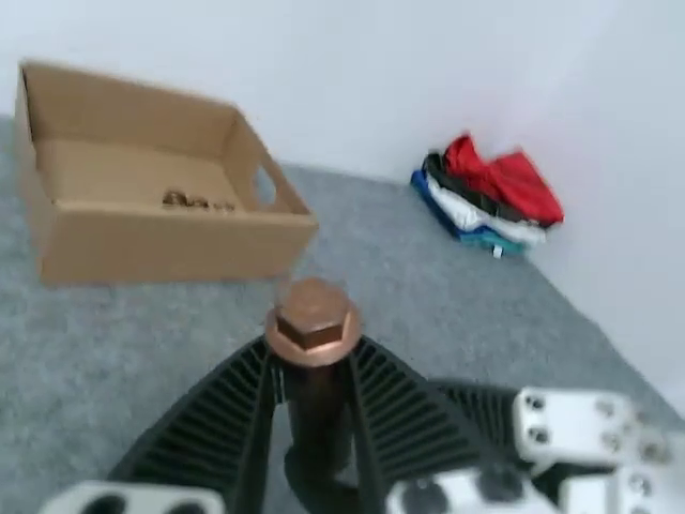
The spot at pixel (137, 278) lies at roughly 34cm from the camera.
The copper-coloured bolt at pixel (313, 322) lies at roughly 11cm from the camera.
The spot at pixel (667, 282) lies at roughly 60cm from the camera.
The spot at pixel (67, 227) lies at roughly 28cm from the camera.
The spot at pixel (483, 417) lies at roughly 14cm from the camera.
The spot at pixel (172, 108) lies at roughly 46cm from the camera.
